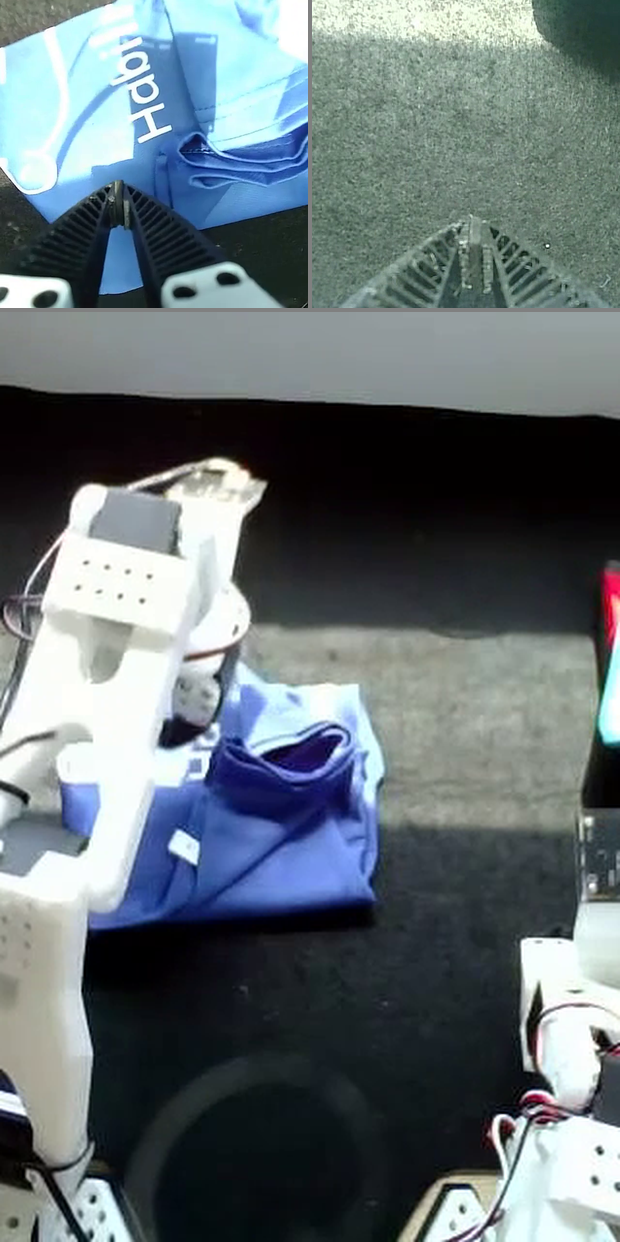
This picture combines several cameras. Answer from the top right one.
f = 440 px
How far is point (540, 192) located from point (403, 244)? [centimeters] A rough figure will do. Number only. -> 5
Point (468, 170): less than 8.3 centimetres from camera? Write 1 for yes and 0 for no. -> 0
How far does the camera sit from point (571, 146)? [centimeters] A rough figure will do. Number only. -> 15
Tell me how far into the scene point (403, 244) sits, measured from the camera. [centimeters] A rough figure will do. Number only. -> 14
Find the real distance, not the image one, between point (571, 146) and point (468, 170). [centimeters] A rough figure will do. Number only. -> 4
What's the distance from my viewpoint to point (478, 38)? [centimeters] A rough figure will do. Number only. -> 16
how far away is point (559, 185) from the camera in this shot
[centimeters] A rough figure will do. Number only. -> 15
